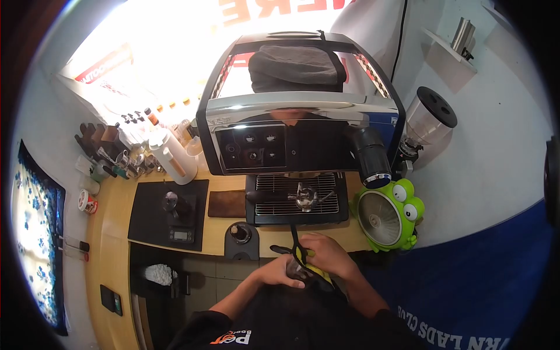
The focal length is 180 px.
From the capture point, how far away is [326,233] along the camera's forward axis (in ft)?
2.11

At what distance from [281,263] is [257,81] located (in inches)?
15.68

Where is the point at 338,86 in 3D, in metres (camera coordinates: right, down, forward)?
(0.076, -0.135, 0.219)

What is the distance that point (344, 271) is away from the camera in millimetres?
334

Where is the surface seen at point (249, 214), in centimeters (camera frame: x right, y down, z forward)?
(-10.4, 9.7, 51.6)

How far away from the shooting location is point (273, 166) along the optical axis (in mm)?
260

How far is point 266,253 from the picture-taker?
1.930ft

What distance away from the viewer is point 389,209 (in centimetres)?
43.7

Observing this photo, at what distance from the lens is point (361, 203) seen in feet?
1.83

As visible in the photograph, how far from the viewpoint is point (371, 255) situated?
736 millimetres

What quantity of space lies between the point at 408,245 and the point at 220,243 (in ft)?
2.04

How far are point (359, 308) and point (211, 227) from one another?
1.859 ft

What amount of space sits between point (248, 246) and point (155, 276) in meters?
0.65

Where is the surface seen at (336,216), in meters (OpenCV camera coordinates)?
(0.154, 0.104, 0.514)

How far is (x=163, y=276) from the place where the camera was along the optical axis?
727mm

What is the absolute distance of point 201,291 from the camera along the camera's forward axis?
1.29 metres

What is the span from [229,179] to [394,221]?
61.4cm

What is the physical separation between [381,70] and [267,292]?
53.3cm
